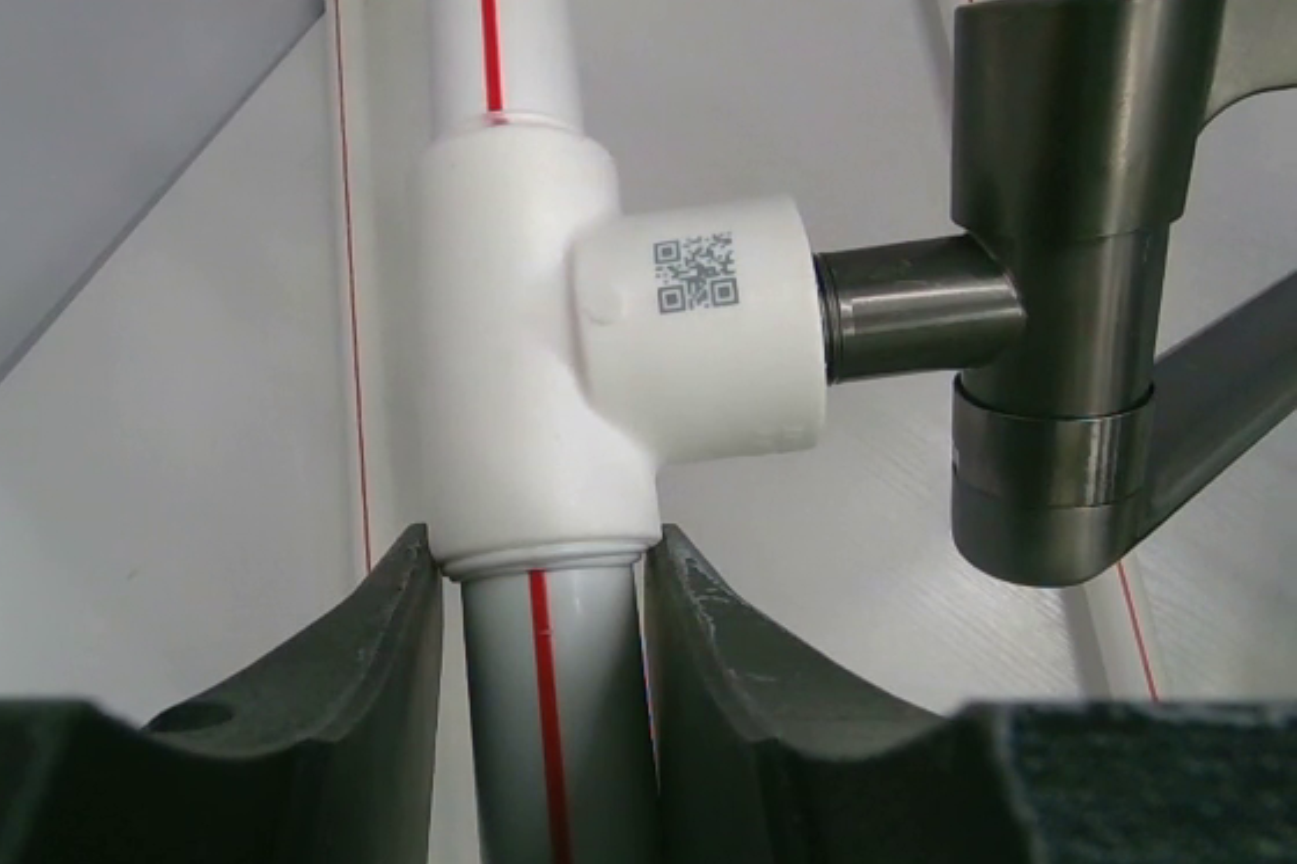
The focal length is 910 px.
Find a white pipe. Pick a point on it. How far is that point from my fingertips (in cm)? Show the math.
Where the fingertips would meet: at (552, 543), depth: about 14.9 cm
White pipe: at (563, 758), depth: about 12.1 cm
Ahead = object depth - fingertip depth = 12.1 - 14.9 = -2.8 cm
Right of the fingertips: about 0.2 cm
Down from the fingertips: about 2.6 cm
Straight-line distance = sqrt(ahead^2 + right^2 + down^2) = sqrt((-2.8)^2 + 0.2^2 + 2.6^2) = 3.8 cm
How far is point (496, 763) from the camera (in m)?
0.125
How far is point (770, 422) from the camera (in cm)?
12.8
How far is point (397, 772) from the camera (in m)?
0.096
